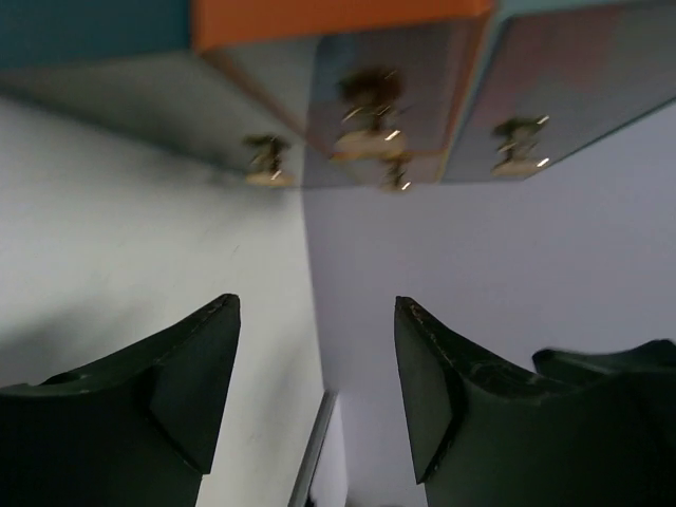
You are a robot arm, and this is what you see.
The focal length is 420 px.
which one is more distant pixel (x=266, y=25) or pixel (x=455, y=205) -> pixel (x=455, y=205)
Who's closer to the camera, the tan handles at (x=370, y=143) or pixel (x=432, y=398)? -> pixel (x=432, y=398)
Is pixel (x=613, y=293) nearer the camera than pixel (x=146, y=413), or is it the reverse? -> pixel (x=146, y=413)
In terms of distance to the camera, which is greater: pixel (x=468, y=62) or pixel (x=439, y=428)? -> pixel (x=468, y=62)
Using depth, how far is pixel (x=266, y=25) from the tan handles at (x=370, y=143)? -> about 0.081 meters
